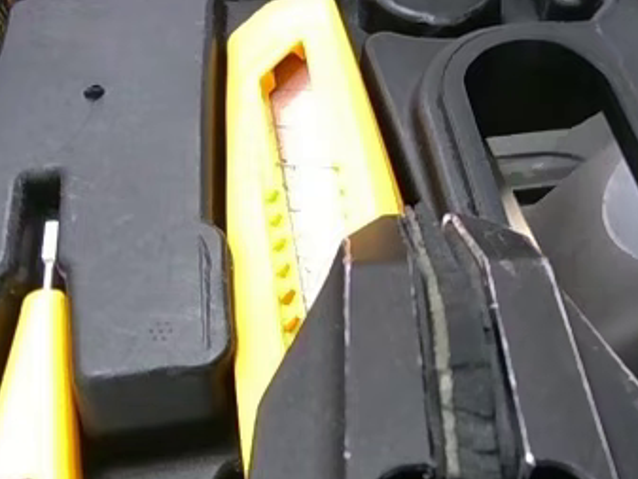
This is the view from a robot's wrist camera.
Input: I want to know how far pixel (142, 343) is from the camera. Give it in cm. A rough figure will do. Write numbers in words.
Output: Ten centimetres.
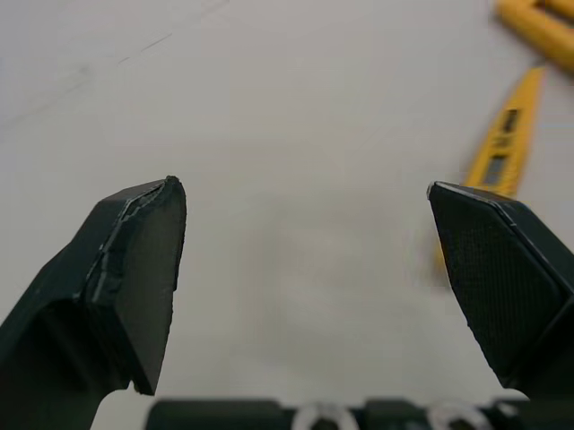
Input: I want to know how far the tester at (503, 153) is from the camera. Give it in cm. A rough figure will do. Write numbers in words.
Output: Sixteen centimetres.
